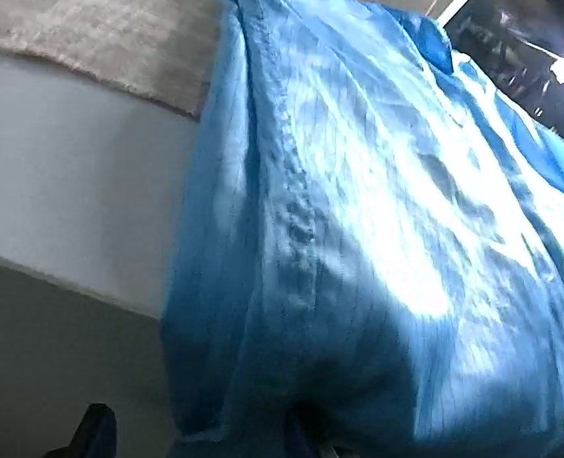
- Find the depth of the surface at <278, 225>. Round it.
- Around 10 cm
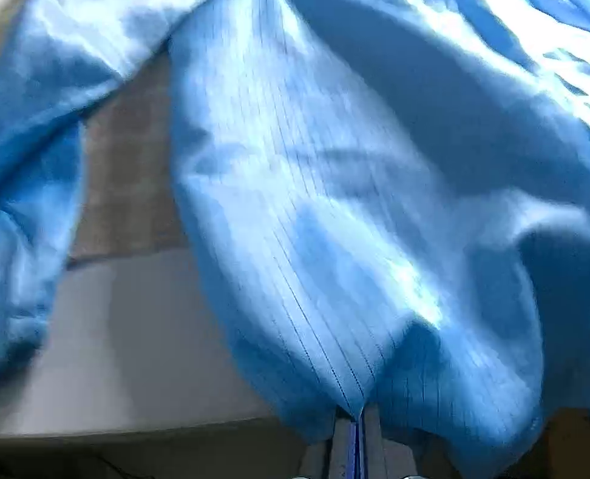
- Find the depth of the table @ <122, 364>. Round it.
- Around 13 cm
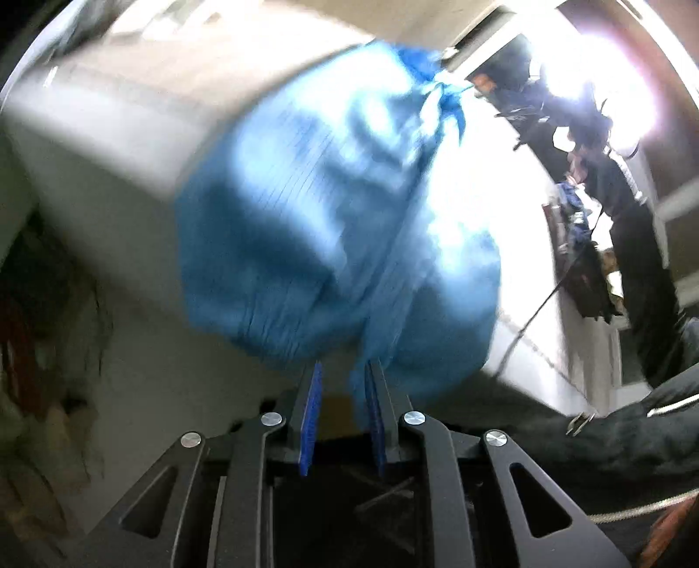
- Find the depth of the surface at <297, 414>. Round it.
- Around 7 cm
